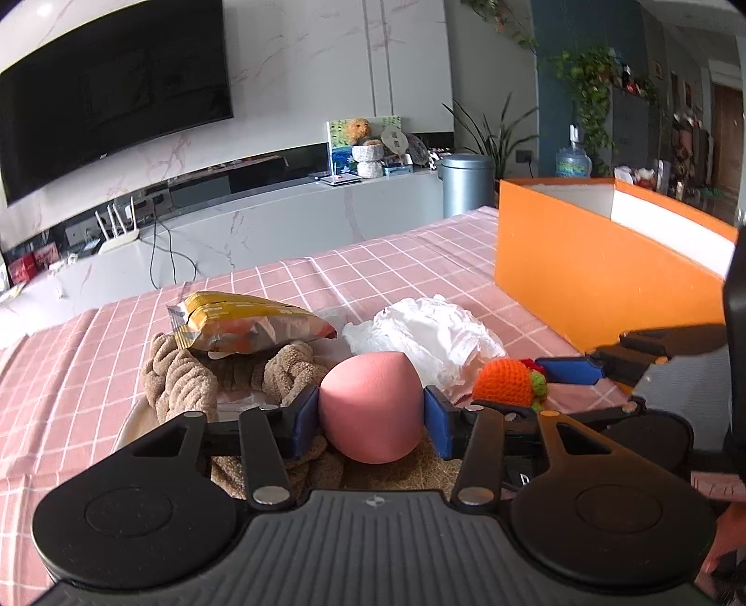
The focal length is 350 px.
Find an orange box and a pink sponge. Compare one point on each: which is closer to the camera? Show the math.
Orange box: pixel (599, 257), depth ≈ 21.3 cm
Pink sponge: pixel (371, 402), depth ≈ 11.9 cm
Compare the depths: 11.9 < 21.3
Closer to the camera: pink sponge
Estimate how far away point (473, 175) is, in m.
1.417
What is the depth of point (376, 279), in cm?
41.3
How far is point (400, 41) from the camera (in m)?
1.402
